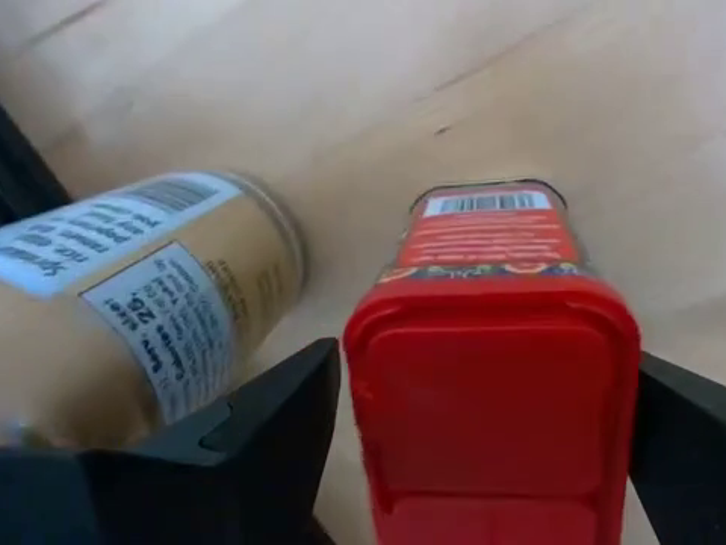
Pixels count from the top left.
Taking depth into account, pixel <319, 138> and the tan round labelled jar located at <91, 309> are 8.6 cm apart.
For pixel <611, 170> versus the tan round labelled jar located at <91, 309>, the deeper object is pixel <611, 170>.
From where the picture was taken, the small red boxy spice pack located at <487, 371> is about 7.6 cm away.
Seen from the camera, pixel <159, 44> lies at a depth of 15.3 cm.
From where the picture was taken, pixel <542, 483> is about 8.2 cm away.
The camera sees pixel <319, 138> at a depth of 15.4 cm.
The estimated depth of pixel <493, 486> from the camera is 8.4 cm.
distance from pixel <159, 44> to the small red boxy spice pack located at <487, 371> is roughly 13.9 cm
